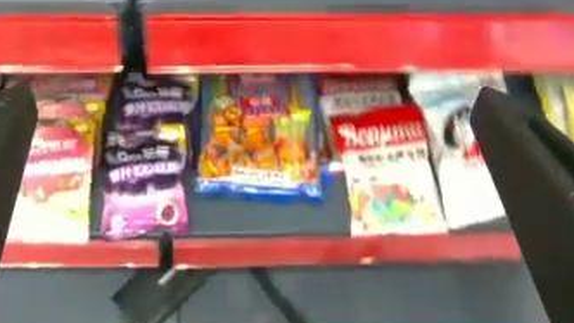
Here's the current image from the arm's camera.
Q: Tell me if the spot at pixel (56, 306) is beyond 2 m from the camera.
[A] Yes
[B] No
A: [B]
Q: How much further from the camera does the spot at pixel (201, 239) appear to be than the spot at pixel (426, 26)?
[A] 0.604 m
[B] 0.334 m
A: [B]
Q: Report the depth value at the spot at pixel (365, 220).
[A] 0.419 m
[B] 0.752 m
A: [B]
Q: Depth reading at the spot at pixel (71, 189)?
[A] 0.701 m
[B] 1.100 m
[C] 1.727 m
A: [A]
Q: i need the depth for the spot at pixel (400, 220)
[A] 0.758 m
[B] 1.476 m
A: [A]
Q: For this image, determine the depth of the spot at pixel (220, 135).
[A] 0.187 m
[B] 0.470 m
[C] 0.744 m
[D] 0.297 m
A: [C]
